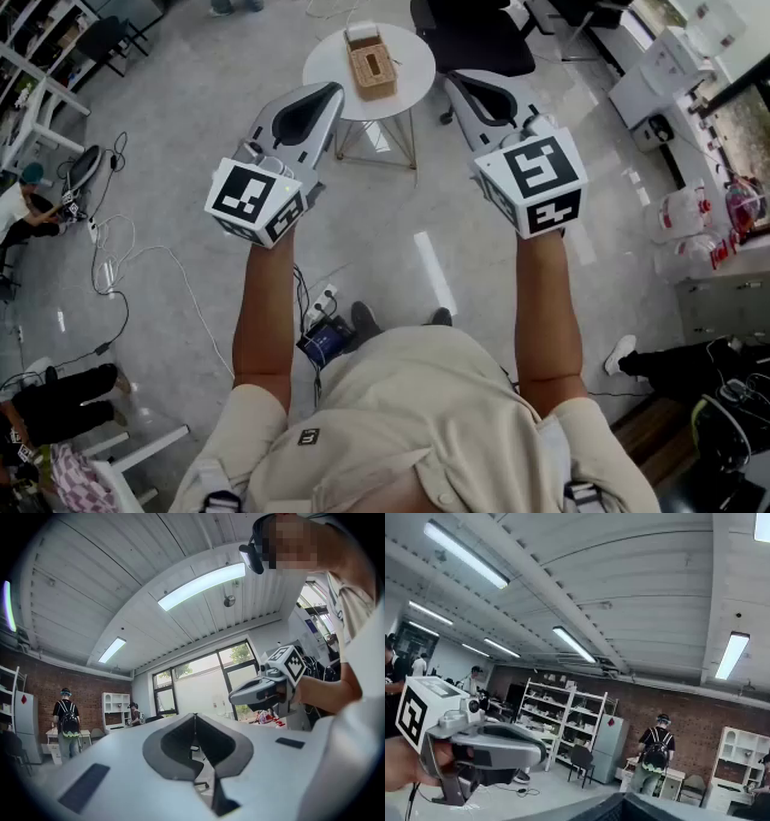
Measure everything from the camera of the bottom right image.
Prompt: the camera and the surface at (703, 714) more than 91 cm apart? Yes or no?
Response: yes

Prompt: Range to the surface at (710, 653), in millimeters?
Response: 1728 mm

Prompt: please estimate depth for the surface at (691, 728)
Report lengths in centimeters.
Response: 221.6 cm

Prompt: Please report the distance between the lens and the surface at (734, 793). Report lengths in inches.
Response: 45.1 in

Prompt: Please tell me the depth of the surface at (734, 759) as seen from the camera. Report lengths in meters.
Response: 1.611 m

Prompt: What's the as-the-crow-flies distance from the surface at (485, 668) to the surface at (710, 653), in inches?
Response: 199.8 in

